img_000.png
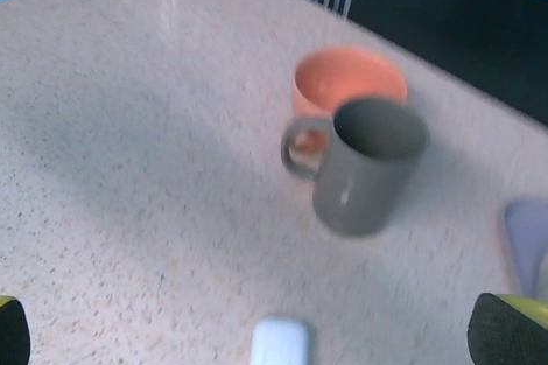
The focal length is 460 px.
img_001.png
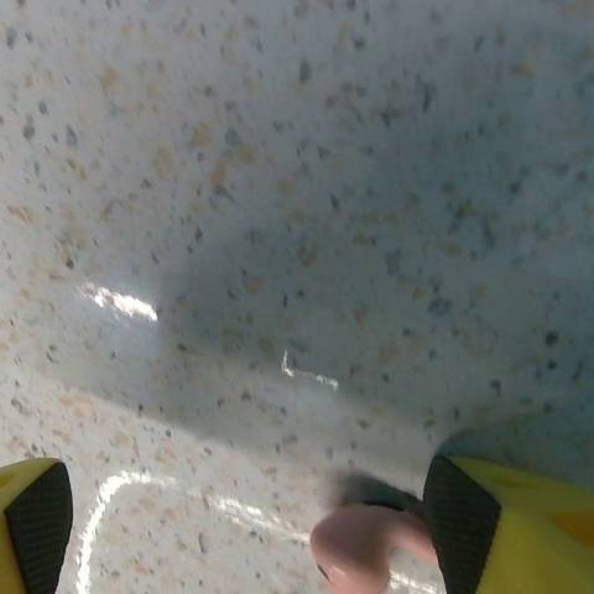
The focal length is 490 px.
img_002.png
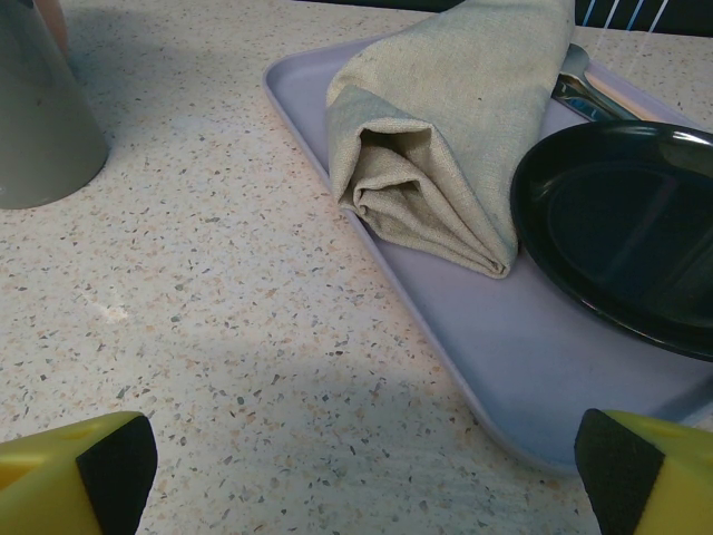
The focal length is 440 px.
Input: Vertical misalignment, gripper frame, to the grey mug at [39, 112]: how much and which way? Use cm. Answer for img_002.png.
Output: 4.9 up
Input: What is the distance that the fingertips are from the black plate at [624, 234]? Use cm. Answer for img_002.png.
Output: 17.6
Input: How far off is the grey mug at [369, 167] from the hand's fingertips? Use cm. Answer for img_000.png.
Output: 27.6
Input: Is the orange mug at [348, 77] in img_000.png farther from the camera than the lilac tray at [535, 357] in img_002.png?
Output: yep
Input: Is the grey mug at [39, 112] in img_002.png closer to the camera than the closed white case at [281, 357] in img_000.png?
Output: yep
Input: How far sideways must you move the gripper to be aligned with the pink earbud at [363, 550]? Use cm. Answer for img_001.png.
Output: 2.2 right
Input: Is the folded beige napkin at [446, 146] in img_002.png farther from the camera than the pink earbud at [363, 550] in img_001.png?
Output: yep
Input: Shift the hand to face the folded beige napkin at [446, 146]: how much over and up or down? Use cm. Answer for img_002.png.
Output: 3.5 right and 3.9 up
